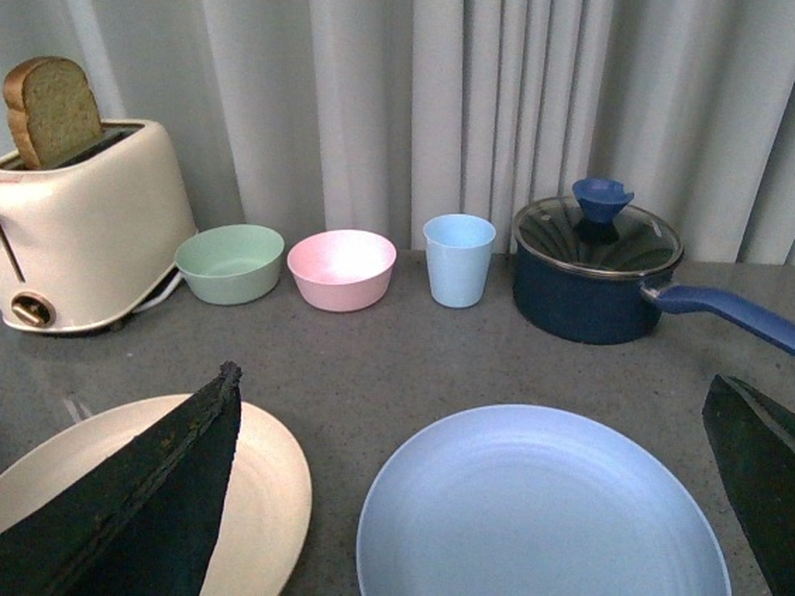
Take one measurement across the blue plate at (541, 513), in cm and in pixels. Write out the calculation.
Physical span ≈ 22.1 cm
Edges: (365, 500), (694, 500)
Span in pixels = 694 − 365 = 329 px
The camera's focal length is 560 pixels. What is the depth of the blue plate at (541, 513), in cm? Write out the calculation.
Distance from the camera = focal length × physical span ÷ span in pixels = 560 × 22.1 ÷ 329 = 37.6 cm
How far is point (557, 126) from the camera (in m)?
0.622
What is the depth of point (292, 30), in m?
0.613
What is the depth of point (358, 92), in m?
0.611
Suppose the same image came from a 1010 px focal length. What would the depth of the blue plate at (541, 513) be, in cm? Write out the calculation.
Distance from the camera = focal length × physical span ÷ span in pixels = 1010 × 22.1 ÷ 329 = 67.8 cm
